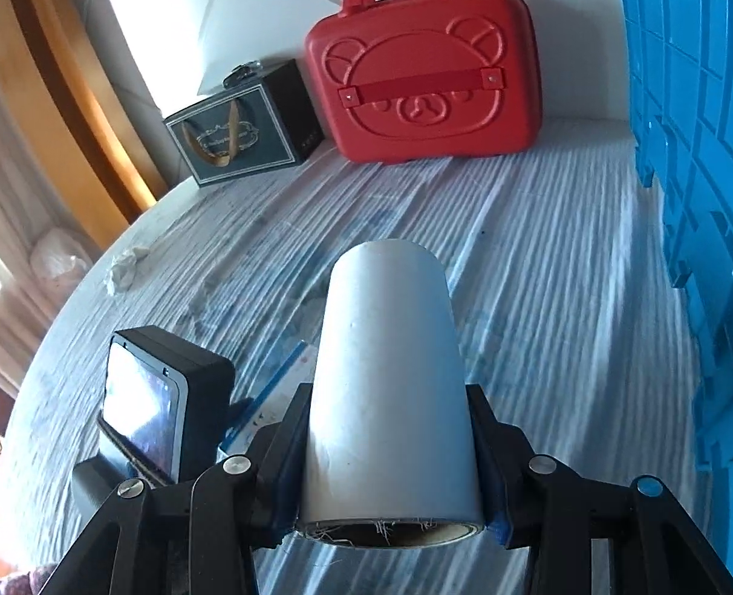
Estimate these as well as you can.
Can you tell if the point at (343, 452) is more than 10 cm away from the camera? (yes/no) No
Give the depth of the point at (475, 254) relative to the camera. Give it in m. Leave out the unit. 0.360
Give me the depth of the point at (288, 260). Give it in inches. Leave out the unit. 17.8
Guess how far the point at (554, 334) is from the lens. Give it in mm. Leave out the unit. 275
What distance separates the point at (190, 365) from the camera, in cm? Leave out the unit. 14.8
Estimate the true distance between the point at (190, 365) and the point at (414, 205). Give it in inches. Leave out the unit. 14.1
